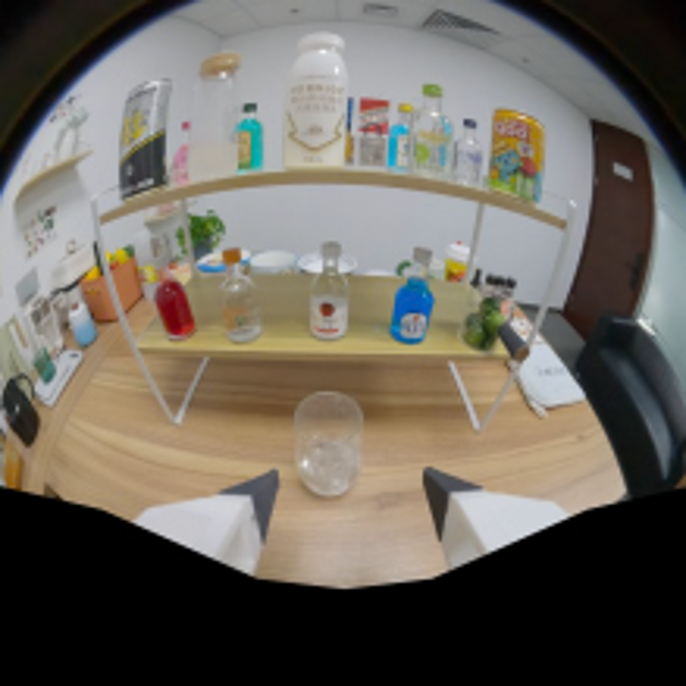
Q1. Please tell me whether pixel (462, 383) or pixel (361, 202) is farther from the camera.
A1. pixel (361, 202)

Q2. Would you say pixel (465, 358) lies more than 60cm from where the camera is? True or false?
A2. false

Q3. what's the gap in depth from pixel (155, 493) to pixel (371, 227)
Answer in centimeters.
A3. approx. 164.5cm

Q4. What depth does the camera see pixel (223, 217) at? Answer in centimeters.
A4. approx. 179.8cm

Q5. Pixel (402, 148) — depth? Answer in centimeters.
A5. approx. 24.7cm

